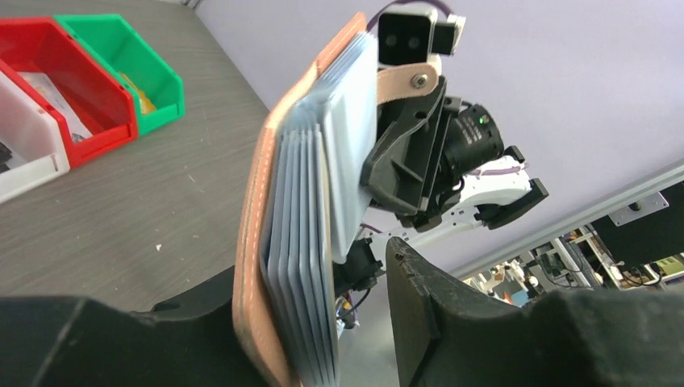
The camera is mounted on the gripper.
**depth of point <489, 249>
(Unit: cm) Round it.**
~92 cm.

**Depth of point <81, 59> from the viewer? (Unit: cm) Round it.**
~47 cm.

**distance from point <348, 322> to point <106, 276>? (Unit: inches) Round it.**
~18 in.

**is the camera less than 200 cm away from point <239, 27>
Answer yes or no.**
Yes.

